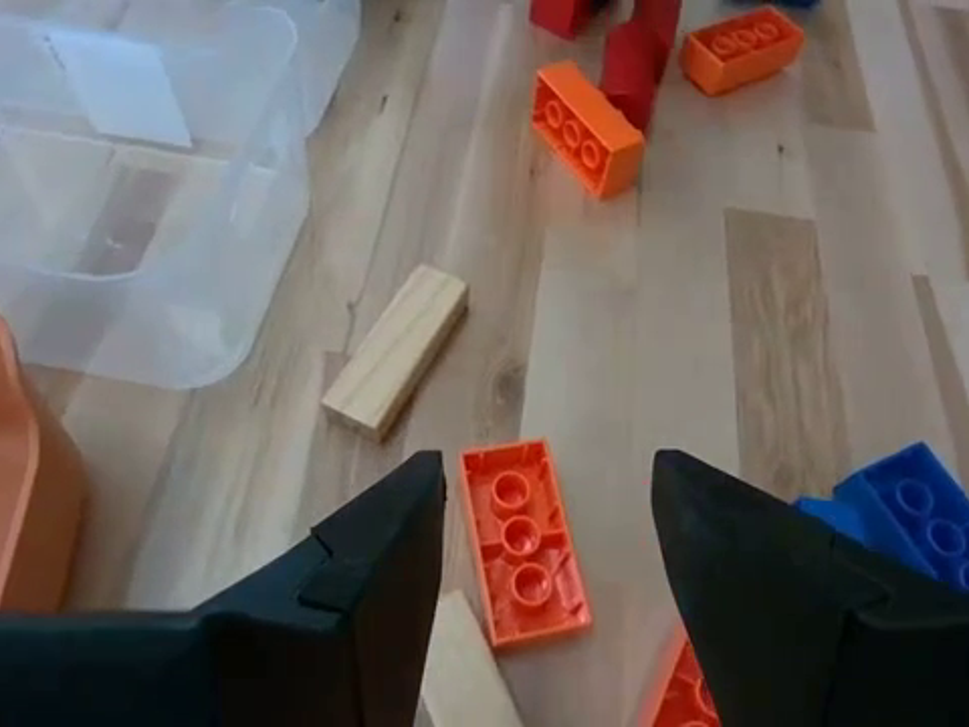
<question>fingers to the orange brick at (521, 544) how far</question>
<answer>Around 12.0 cm.</answer>
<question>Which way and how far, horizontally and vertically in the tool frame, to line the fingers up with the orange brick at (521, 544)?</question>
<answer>Right by 0.2 cm, down by 7.7 cm.</answer>
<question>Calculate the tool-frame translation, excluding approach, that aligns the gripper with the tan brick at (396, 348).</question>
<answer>Left by 4.6 cm, down by 2.6 cm.</answer>
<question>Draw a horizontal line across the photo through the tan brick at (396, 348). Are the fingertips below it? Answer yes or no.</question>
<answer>Yes.</answer>
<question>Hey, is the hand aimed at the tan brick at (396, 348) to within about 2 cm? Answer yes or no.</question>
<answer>No.</answer>
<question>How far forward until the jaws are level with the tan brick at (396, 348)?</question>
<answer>Around 15.0 cm.</answer>
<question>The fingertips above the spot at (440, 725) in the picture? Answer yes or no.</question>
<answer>Yes.</answer>
